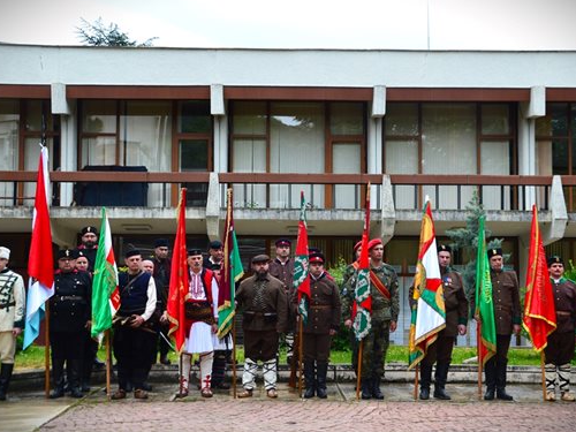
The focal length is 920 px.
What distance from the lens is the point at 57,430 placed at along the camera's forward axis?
31.9 ft

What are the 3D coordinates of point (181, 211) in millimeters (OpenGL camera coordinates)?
(-1497, 65, -12892)

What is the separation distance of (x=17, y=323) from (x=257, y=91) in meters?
12.0

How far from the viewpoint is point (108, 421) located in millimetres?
10226

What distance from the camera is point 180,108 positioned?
24.2 metres

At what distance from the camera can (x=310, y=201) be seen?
23870 mm

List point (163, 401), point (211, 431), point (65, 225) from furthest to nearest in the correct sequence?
point (65, 225) > point (163, 401) > point (211, 431)

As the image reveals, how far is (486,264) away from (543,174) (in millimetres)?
12199

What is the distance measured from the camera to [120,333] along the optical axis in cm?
1232

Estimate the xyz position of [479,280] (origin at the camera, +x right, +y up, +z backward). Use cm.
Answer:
(265, -89, -1265)

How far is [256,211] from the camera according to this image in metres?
21.3

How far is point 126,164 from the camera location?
79.7ft

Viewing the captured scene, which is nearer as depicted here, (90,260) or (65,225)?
(90,260)

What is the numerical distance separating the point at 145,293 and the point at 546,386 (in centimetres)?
562

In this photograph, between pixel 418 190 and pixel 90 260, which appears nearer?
pixel 90 260

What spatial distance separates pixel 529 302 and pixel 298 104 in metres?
12.7

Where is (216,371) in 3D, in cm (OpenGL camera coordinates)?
(-103, -222, -1312)

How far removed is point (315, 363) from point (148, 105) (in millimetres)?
13259

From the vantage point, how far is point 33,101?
79.6 ft

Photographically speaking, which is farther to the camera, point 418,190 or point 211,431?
point 418,190

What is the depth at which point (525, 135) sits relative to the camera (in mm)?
23500

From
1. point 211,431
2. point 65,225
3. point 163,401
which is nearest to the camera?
point 211,431

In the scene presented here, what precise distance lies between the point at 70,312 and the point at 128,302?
0.79 m
